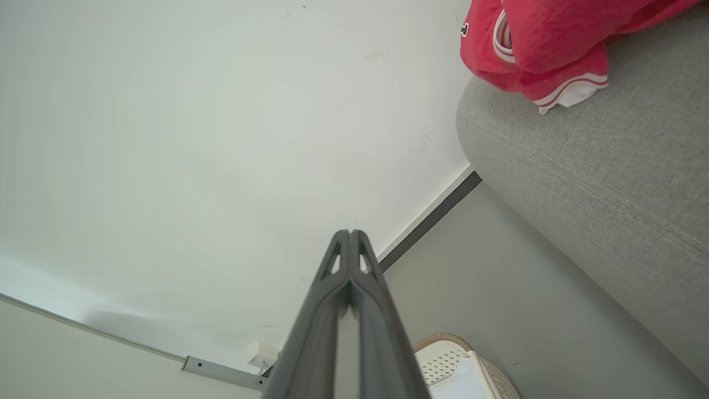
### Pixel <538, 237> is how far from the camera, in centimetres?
54.7 centimetres from the camera.

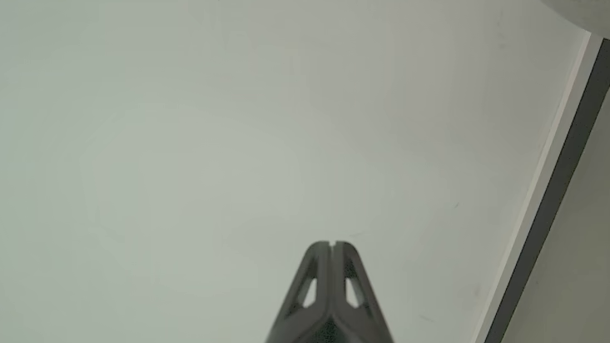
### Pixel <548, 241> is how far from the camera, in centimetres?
73.7 centimetres from the camera.

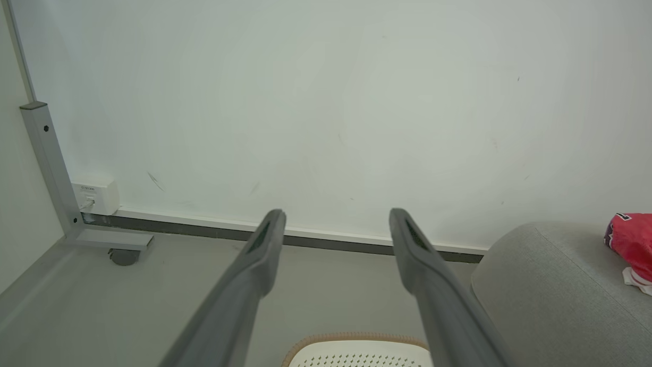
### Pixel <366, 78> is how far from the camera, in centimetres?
61.3 centimetres from the camera.

